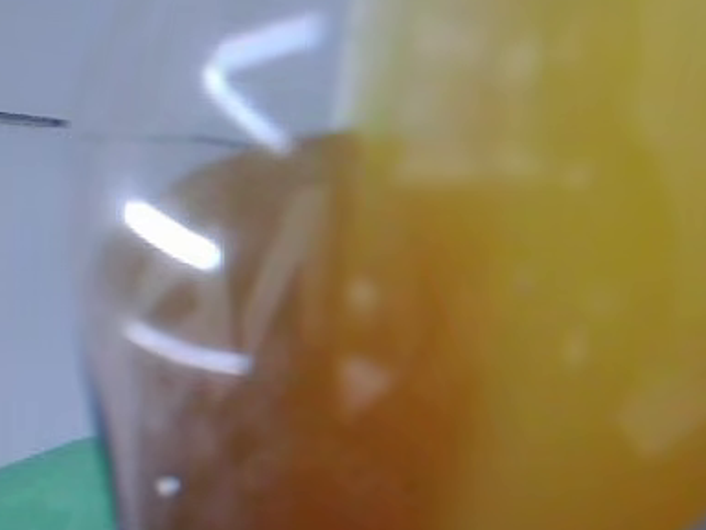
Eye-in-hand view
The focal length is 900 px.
Compute the depth difference, point 35,135 minus point 4,508.
1) 3.6 cm
2) 15.9 cm
3) 7.5 cm
3) 7.5 cm
Compute the depth difference, point 61,124 minus point 39,497.
1) 3.0 cm
2) 4.6 cm
3) 7.2 cm
3) 7.2 cm
Compute the depth difference, point 37,2 minus point 79,468.
1) 5.8 cm
2) 10.0 cm
1) 5.8 cm
Estimate how far point 39,497 lies from point 4,508 in the physical scene.
1.0 cm
Estimate the real-world distance between point 61,124 and point 37,2.
1) 2.6 cm
2) 1.5 cm
3) 7.3 cm
4) 4.3 cm
4) 4.3 cm
From point 19,332, how far is point 35,135?
1) 10.8 cm
2) 7.5 cm
2) 7.5 cm
